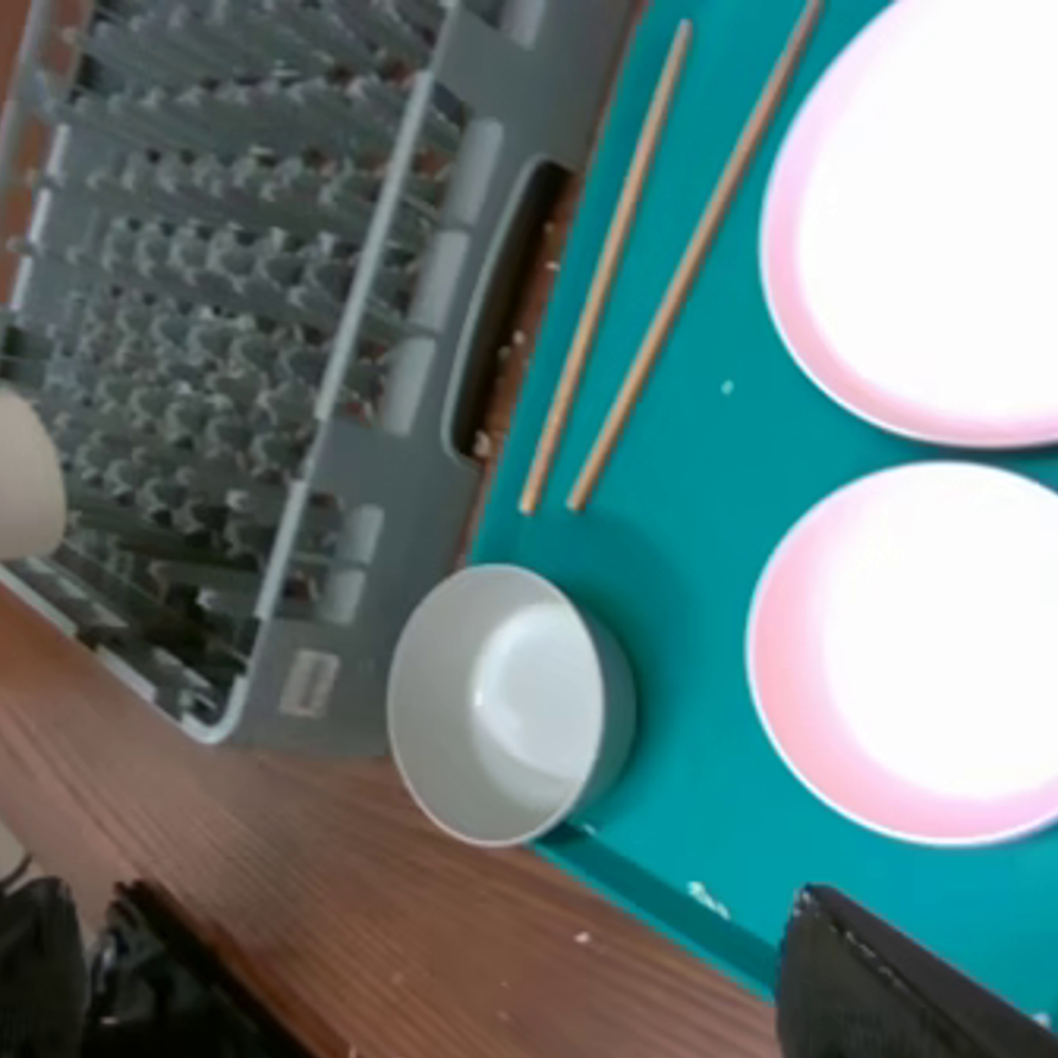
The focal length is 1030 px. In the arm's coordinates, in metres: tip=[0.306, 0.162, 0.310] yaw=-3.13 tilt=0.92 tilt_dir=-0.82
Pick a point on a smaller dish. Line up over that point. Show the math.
Smaller dish: at (949, 612)
Where the gripper would land: (1049, 827)
Gap right in the picture ≈ -0.030 m
Gap up in the picture ≈ 0.070 m
Picture right, in the arm's axes = (cos(yaw), sin(yaw)) = (cos(-3.13), sin(-3.13)) = (-1.000, -0.012)
Picture up, in the arm's axes = (-sin(yaw), cos(yaw)) = (0.012, -1.000)
Move = gap right × picture right + gap up × picture up = -0.030 × (-1.000, -0.012) + 0.070 × (0.012, -1.000) = (0.031, -0.070) m
Goal = tip + move = (0.306, 0.162) + (0.031, -0.070) = (0.337, 0.092) m
Distance to move = √(0.031² + (-0.070)²) = 0.077 m
Lined up before the move (within 0.02 m)? 0.077 ≥ 0.02, so no
